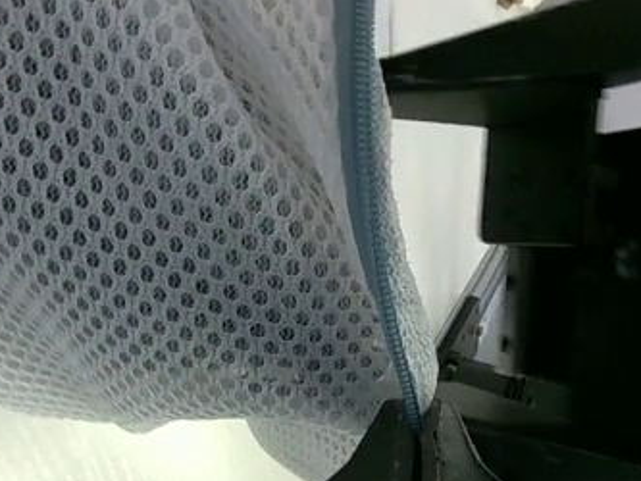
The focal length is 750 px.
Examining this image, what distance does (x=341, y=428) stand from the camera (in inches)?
5.76

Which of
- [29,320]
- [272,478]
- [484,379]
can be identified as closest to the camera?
[29,320]

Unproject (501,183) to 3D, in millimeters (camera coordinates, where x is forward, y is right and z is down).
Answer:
(226, 55, -17)

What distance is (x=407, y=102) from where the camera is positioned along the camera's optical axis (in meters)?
0.20

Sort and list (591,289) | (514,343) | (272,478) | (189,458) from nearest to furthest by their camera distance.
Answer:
(591,289) < (514,343) < (189,458) < (272,478)

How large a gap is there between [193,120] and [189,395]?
0.06 meters

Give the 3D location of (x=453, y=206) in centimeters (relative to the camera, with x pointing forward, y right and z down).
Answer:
(60.0, 10.7, -2.7)

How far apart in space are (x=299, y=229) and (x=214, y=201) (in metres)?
0.02

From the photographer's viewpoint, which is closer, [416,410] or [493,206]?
[416,410]

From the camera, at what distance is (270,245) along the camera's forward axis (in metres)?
0.14

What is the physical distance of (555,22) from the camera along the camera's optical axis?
0.18m

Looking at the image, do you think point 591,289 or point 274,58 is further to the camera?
point 591,289

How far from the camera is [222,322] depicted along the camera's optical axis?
14.7 centimetres

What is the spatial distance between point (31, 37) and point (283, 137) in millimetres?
46

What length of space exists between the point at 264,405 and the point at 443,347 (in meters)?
0.51

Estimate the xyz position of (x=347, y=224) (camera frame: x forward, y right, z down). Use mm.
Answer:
(139, 5, -3)

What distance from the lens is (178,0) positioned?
0.14 meters

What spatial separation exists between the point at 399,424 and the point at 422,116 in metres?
0.11

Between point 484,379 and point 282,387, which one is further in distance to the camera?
point 484,379

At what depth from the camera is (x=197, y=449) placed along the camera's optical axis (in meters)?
0.32

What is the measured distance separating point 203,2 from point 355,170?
1.53 inches

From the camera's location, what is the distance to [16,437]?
9.08 inches

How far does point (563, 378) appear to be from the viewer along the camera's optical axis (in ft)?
0.68
